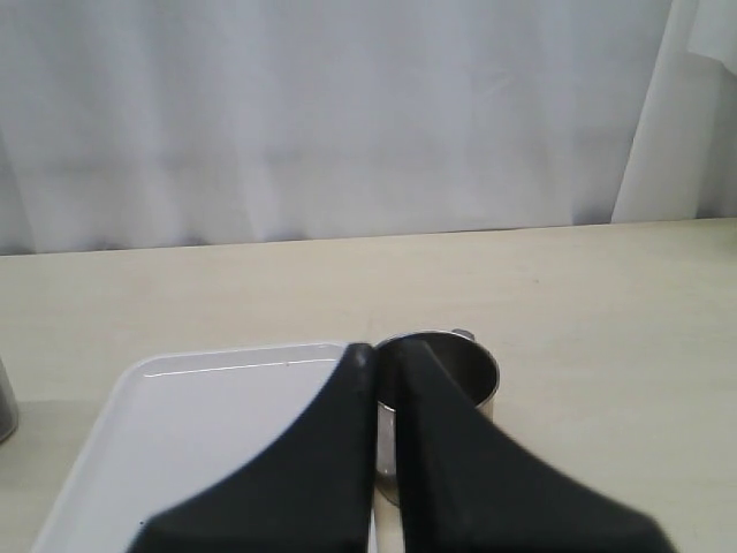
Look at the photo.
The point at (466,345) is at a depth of 37.9 cm.
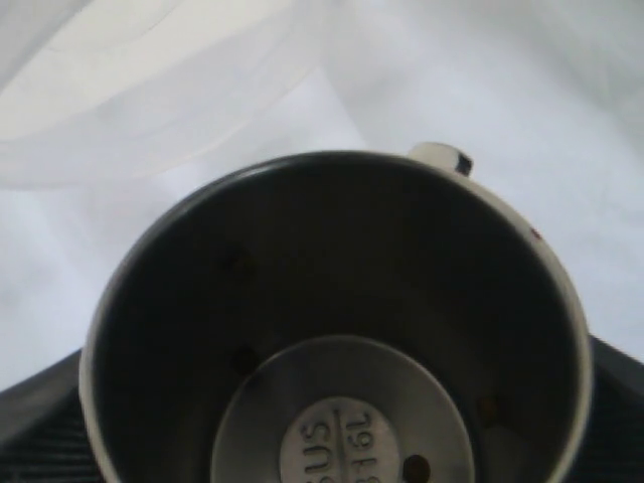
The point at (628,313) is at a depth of 40.1 cm.
